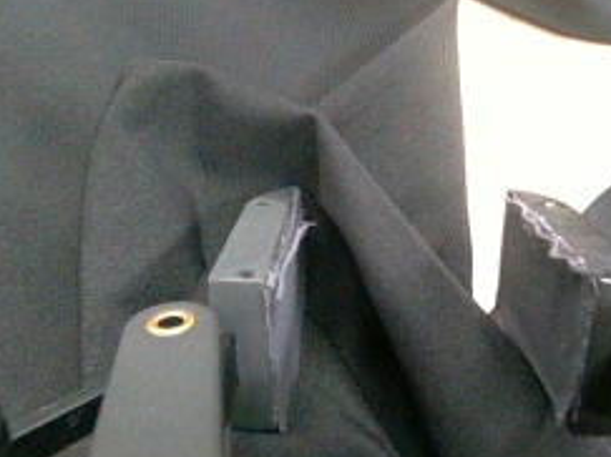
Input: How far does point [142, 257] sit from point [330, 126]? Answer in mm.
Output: 44 mm
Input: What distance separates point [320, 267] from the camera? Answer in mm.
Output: 104 mm
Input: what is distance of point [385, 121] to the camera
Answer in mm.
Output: 126 mm
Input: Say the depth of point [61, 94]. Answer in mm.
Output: 117 mm
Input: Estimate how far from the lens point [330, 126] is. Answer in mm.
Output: 110 mm
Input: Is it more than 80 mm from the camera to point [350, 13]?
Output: yes
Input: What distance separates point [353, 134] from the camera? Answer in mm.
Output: 121 mm
